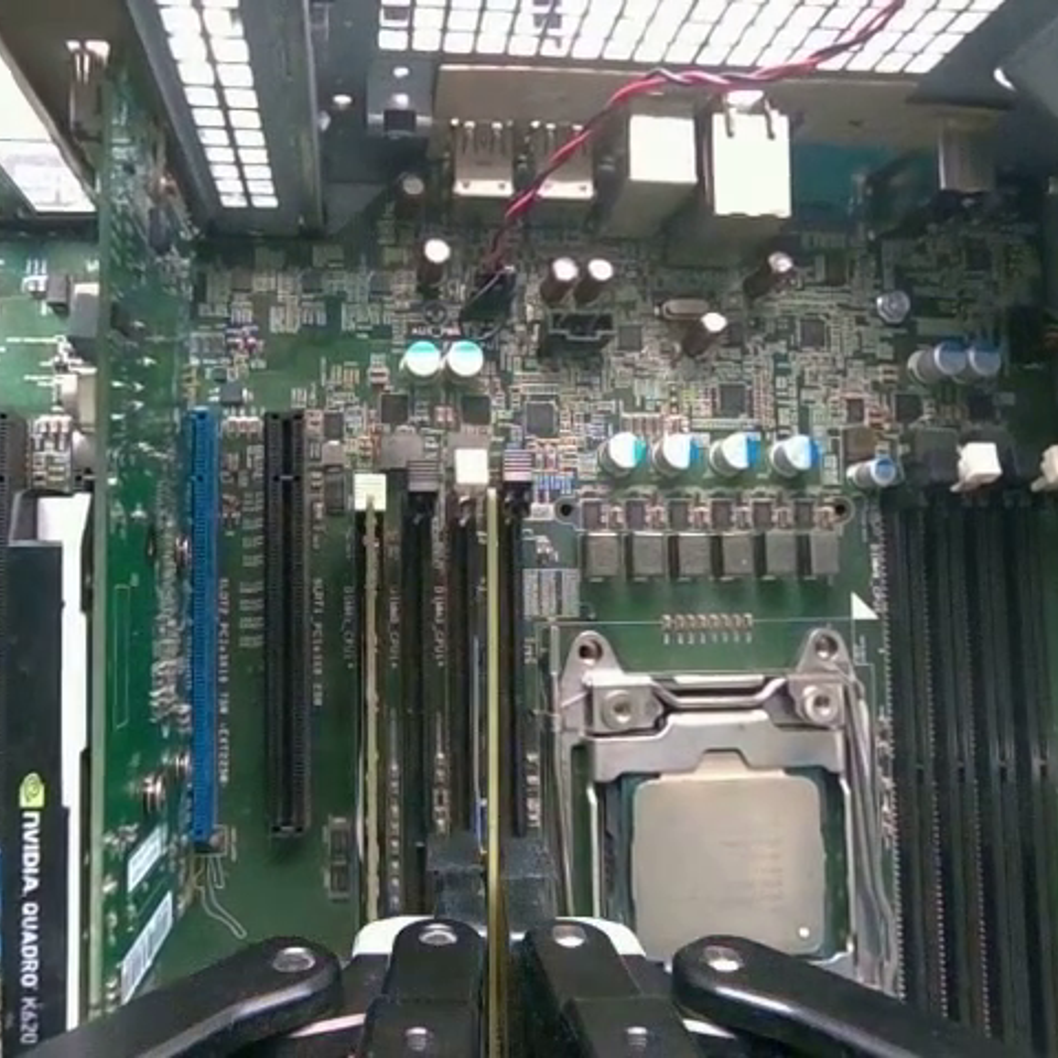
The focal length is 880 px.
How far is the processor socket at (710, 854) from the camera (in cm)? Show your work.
Real size: about 4.4 cm
Edges: (632, 858), (825, 850)
Size in pixels = sqrt((825 - 632)^2 + (858 - 850)^2) = 193 px
Depth = focal length * real size / size in pixels = 880 * 4.4 / 193 = 20.1 cm
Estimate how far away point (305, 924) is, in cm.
18.9
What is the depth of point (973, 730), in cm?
20.4
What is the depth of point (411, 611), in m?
0.19
